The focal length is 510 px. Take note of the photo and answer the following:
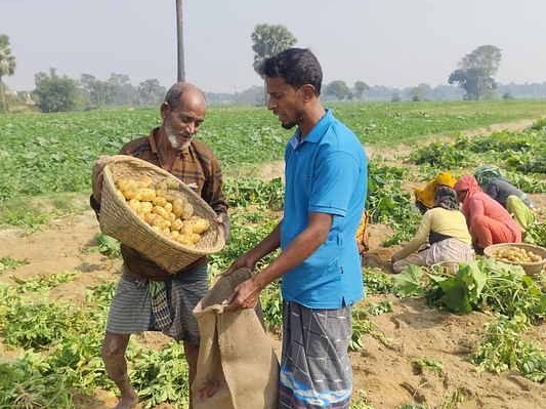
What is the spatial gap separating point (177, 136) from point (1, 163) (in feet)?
35.8

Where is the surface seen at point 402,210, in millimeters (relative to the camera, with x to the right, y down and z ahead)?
(2153, 112, 8582)

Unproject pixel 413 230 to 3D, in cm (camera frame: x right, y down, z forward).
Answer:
(210, 39, 768)

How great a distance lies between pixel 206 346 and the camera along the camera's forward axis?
244 centimetres

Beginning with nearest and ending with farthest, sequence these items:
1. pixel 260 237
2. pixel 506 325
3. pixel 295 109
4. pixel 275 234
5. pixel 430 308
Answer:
pixel 295 109
pixel 275 234
pixel 506 325
pixel 430 308
pixel 260 237

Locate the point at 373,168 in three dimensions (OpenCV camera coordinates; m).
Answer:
(2.11, -0.74, 10.87)

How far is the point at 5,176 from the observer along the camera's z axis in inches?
405

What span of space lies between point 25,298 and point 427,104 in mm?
63880

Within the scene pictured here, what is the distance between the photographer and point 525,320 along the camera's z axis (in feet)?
15.4

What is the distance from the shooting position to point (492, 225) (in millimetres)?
6424

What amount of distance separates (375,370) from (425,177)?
931 cm

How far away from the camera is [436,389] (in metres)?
3.73

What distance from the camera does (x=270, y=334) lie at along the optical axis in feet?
15.2

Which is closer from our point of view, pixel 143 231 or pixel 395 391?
pixel 143 231

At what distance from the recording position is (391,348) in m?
4.37

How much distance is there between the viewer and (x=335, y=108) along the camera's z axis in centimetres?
4805

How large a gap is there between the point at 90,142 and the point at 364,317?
42.4 feet

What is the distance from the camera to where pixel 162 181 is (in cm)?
270

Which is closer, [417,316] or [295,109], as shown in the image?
[295,109]

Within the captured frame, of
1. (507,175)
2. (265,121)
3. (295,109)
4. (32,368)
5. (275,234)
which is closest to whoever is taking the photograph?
(295,109)

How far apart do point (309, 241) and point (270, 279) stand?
241 millimetres

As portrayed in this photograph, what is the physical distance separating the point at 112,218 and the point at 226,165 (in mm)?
11096

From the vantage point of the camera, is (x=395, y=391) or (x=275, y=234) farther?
(x=395, y=391)
